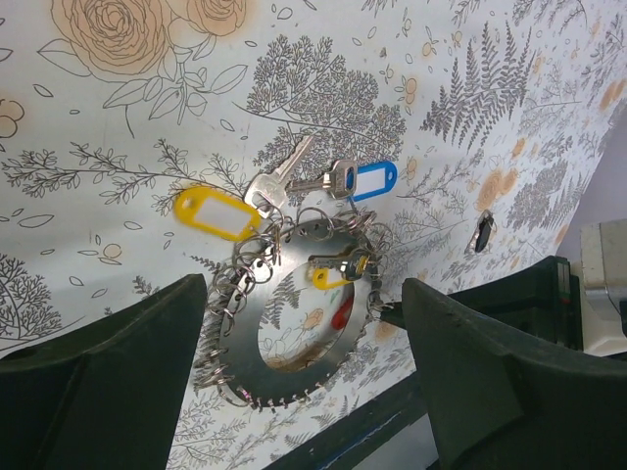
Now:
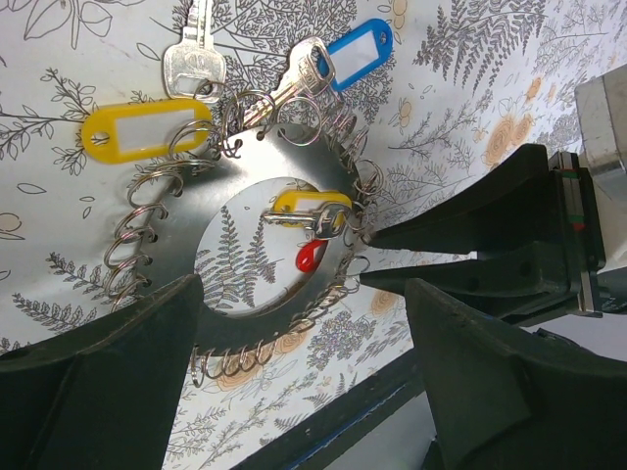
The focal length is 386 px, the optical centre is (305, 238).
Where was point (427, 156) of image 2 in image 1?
[428, 203]
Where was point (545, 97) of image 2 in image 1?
[528, 154]
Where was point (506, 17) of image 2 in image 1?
[495, 92]
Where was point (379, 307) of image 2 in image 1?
[382, 335]
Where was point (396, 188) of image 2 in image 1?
[401, 230]
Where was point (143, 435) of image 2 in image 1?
on the gripper
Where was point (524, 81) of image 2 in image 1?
[510, 141]
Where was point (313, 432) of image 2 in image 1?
[316, 452]
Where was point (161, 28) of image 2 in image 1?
[238, 109]
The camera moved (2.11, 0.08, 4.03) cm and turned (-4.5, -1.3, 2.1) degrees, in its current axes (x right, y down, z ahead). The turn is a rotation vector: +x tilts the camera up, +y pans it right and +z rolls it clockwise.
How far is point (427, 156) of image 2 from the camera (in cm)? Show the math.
In image 1: (428, 203)
Lens distortion: small
Corrected for the turn = (428, 203) rotated by (4.5, 1.3, -2.1) degrees = (437, 167)
Disparity in y = 167 - 156 = 11 px
Pixels from centre = 167 - 238 = -71 px
Depth = (focal length × move down - pixels from centre × move ahead) / disparity = (386 × 0.08 - (-71) × 4.03) / 11 = (30.88 - (-286.13)) / 11 = 317.01 / 11 = 28.8 cm
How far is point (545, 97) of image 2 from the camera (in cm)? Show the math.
In image 1: (528, 154)
Lens distortion: small
Corrected for the turn = (528, 154) rotated by (4.5, 1.3, -2.1) degrees = (541, 112)
Disparity in y = 112 - 97 = 15 px
Pixels from centre = 112 - 238 = -126 px
Depth = (focal length × move down - pixels from centre × move ahead) / disparity = (386 × 0.08 - (-126) × 4.03) / 15 = (30.88 - (-507.78)) / 15 = 538.66 / 15 = 35.9 cm
